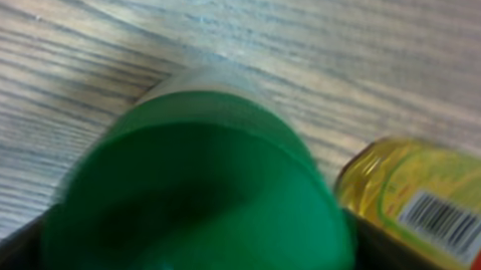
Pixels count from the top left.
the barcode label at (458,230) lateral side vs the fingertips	Right
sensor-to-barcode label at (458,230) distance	11 cm
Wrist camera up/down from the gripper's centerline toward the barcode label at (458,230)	Down
